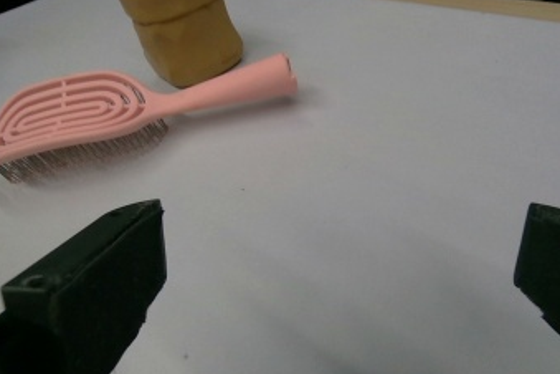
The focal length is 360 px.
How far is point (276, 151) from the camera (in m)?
0.241
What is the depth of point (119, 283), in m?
0.069
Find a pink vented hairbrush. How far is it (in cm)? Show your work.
Pixel: (81, 118)
Endpoints: (125, 74), (144, 145)
Span in pixels = sqrt((144 - 125)^2 + (145 - 74)^2) = 73 px
True span ≈ 5.3 cm
Depth = focal length * true span / span in pixels = 360 * 5.3 / 73 = 26.1 cm
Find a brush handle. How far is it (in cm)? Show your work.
Pixel: (263, 80)
Endpoints: (155, 117), (292, 71)
Span in pixels = sqrt((292 - 155)^2 + (117 - 71)^2) = 145 px
True span ≈ 10.1 cm
Depth = focal length * true span / span in pixels = 360 * 10.1 / 145 = 25.1 cm
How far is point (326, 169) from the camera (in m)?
0.224
